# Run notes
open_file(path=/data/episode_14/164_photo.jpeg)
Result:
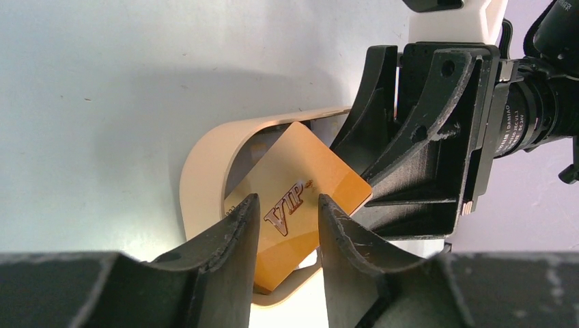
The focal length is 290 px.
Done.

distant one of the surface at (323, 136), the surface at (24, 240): The surface at (323, 136).
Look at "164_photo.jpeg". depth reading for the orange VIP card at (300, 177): 154 mm.
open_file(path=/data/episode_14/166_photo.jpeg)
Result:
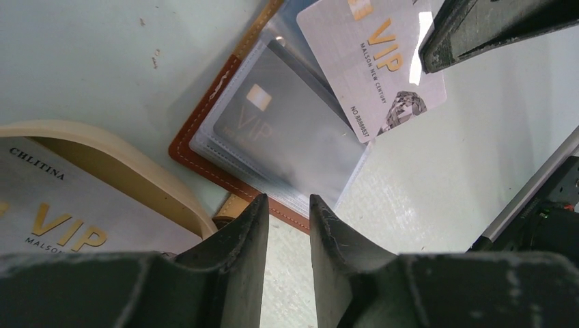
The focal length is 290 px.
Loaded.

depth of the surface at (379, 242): 228 mm.
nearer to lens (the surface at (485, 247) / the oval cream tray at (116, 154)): The oval cream tray at (116, 154).
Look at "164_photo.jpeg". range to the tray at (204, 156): 145 mm.
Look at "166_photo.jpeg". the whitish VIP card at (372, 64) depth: 145 mm.
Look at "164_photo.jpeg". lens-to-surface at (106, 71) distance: 126 mm.
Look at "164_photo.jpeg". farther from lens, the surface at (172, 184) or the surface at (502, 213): The surface at (502, 213).
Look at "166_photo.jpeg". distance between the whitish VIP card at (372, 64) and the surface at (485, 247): 262 mm.
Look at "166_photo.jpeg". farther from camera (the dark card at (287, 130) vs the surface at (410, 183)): The surface at (410, 183).
